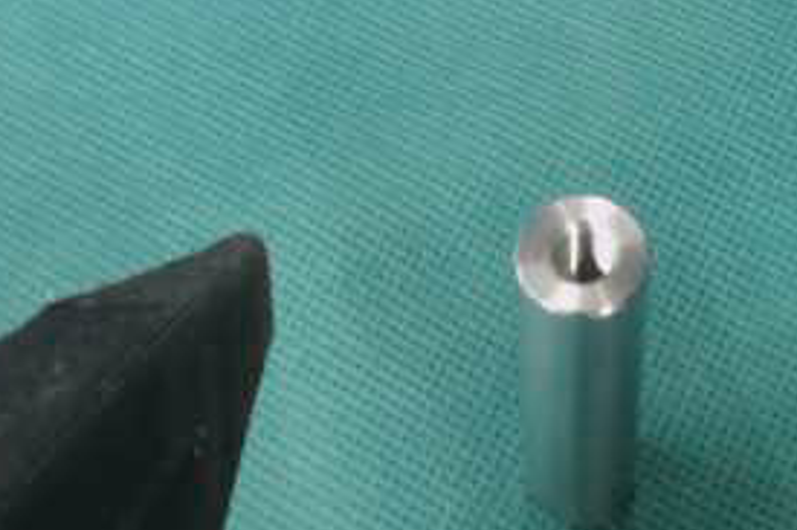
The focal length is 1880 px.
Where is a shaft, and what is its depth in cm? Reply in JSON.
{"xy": [578, 360], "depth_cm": 16.3}
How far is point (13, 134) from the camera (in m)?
0.22
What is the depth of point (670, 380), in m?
0.20
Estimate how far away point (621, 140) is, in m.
0.22
